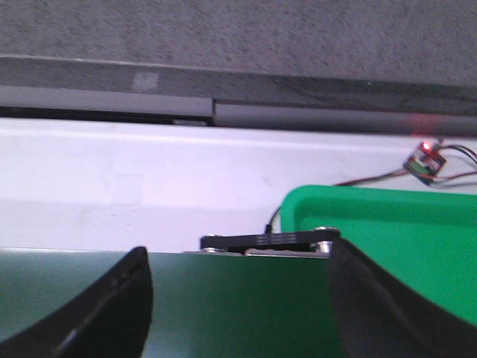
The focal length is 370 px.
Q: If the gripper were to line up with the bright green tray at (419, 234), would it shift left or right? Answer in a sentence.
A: Relative to the end effector, the bright green tray at (419, 234) falls on the right.
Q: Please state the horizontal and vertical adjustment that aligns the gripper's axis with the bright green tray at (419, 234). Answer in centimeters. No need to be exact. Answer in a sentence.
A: The in-plane displacement from the gripper axis to the bright green tray at (419, 234) amounts to 18 centimeters to the right and 12 centimeters down.
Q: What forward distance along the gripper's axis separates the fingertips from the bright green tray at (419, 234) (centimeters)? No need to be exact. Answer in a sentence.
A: For the fingertips to be even with the bright green tray at (419, 234), the arm must advance 23 centimeters.
